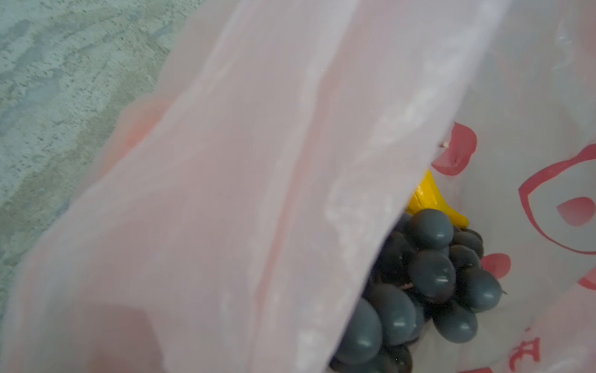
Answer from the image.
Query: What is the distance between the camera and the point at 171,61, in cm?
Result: 16.1 cm or so.
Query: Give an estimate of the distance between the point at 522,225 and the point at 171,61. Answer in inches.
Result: approx 9.4 in
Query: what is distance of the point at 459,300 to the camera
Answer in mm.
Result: That's 149 mm.
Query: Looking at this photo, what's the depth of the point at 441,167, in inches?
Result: Roughly 9.8 in from the viewpoint.
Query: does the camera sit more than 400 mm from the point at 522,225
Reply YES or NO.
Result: NO
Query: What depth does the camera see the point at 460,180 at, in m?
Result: Approximately 0.253 m.
